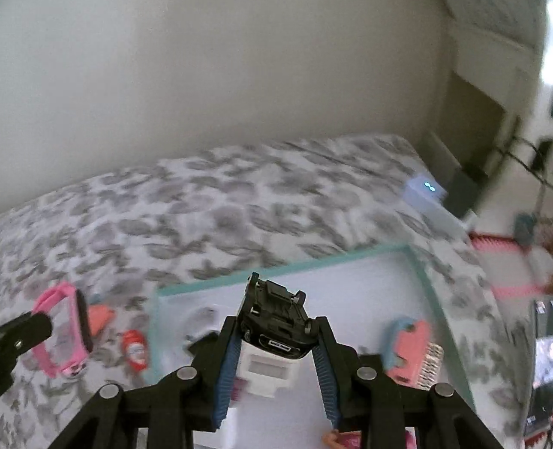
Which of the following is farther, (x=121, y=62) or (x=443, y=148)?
(x=443, y=148)

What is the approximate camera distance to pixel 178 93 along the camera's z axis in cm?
43.3

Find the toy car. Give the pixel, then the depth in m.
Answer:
[274, 323], 0.102 m

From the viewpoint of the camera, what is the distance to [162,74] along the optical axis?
15.79 inches

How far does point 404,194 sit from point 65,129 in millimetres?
690

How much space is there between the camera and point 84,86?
0.377 metres

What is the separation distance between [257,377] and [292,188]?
0.881 ft

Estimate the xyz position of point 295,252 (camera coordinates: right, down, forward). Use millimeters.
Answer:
(22, 34, 316)

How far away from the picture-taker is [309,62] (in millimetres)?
414

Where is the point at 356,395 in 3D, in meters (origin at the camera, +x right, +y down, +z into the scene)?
(0.025, 0.051, 0.065)

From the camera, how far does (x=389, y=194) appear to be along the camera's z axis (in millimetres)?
371

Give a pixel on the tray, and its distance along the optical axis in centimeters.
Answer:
[425,271], 24.7 centimeters

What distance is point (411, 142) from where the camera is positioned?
528 millimetres

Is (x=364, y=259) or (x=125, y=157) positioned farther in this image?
(x=125, y=157)

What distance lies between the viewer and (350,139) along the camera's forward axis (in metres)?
0.476

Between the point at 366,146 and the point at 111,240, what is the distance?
465 mm

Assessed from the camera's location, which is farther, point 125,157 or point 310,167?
point 125,157

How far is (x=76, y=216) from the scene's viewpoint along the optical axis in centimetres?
41.2

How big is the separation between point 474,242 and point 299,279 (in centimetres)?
27.1
